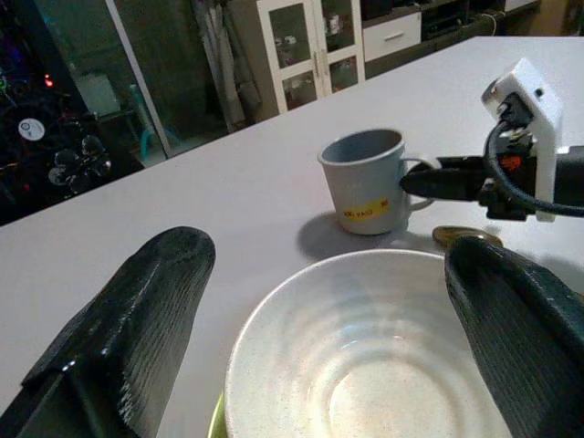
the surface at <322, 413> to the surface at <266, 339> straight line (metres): 0.050
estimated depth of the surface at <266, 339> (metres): 0.206
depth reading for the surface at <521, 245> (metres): 0.299
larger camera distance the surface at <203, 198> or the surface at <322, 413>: surface at <203, 198>
